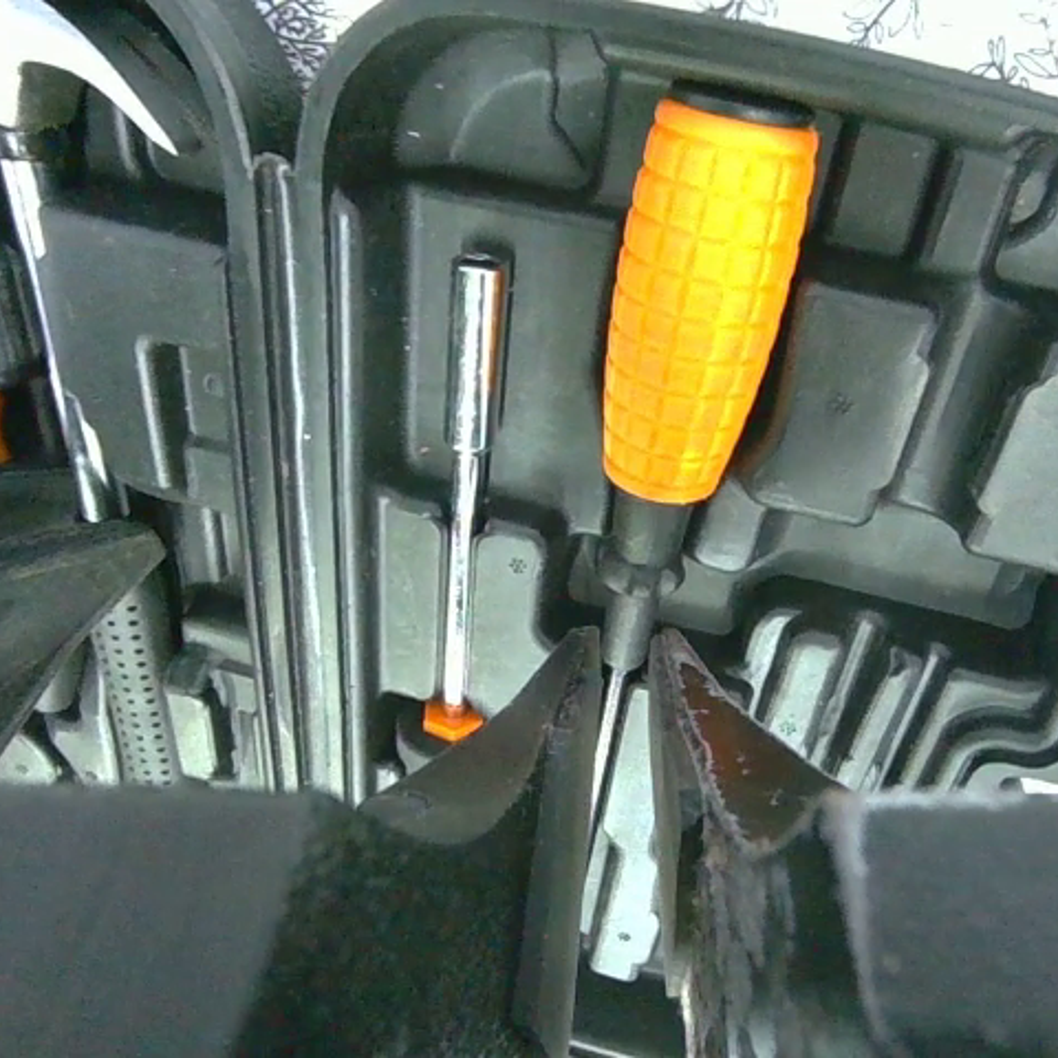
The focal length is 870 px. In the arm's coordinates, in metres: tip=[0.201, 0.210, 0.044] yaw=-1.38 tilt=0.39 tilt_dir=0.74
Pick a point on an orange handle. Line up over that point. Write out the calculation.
Orange handle: at (715, 225)
Going straight down, the gripper lands at: (641, 595)
Gap right in the image ≈ 0.011 m
Gap up in the image ≈ 0.067 m
Image right, in the arm's axes = (cos(yaw), sin(yaw)) = (cos(-1.38), sin(-1.38)) = (0.190, -0.982)
Image up, in the arm's axes = (-sin(yaw), cos(yaw)) = (0.982, 0.190)
Move = gap right × image right + gap up × image up = 0.011 × (0.190, -0.982) + 0.067 × (0.982, 0.190) = (0.068, 0.002) m
Target = tip + move = (0.201, 0.210) + (0.068, 0.002) = (0.269, 0.212) m
Distance to move = √(0.068² + 0.002²) = 0.068 m
Already lined up (within 0.02 m)? 0.068 ≥ 0.02, so no
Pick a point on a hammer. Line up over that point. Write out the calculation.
Hammer: at (14, 65)
Going straight down, the gripper lands at: (641, 595)
Gap right in the image ≈ -0.102 m
Gap up in the image ≈ 0.088 m
Image right, in the arm's axes = (cos(yaw), sin(yaw)) = (cos(-1.38), sin(-1.38)) = (0.190, -0.982)
Image up, in the arm's axes = (-sin(yaw), cos(yaw)) = (0.982, 0.190)
Move = gap right × image right + gap up × image up = -0.102 × (0.190, -0.982) + 0.088 × (0.982, 0.190) = (0.067, 0.117) m
Target = tip + move = (0.201, 0.210) + (0.067, 0.117) = (0.268, 0.327) m
Distance to move = √(0.067² + 0.117²) = 0.135 m
Already lined up (within 0.02 m)? 0.135 ≥ 0.02, so no
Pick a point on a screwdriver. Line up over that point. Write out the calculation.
Screwdriver: at (479, 276)
Going straight down, the gripper lands at: (641, 595)
Gap right in the image ≈ -0.029 m
Gap up in the image ≈ 0.056 m
Image right, in the arm's axes = (cos(yaw), sin(yaw)) = (cos(-1.38), sin(-1.38)) = (0.190, -0.982)
Image up, in the arm's axes = (-sin(yaw), cos(yaw)) = (0.982, 0.190)
Move = gap right × image right + gap up × image up = -0.029 × (0.190, -0.982) + 0.056 × (0.982, 0.190) = (0.049, 0.039) m
Target = tip + move = (0.201, 0.210) + (0.049, 0.039) = (0.250, 0.249) m
Distance to move = √(0.049² + 0.039²) = 0.063 m
Already lined up (within 0.02 m)? 0.063 ≥ 0.02, so no
